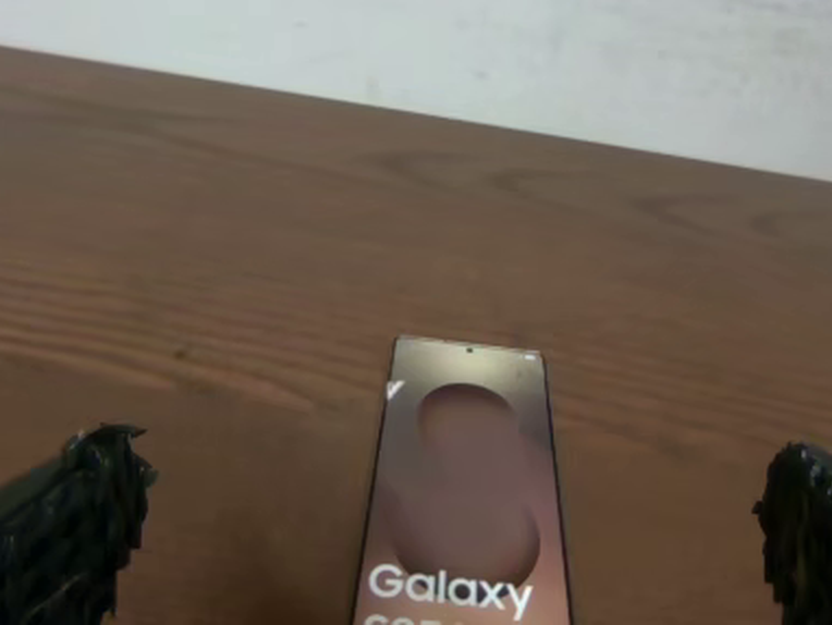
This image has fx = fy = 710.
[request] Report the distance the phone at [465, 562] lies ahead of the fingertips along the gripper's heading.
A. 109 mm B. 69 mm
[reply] A
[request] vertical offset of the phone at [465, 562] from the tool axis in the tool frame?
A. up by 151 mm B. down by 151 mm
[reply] B
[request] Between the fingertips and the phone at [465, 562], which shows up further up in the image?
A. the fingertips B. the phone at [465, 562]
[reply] A
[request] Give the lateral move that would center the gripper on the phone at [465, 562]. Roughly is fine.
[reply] Right by 4 mm
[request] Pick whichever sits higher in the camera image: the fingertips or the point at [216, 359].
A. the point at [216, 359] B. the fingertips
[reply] A
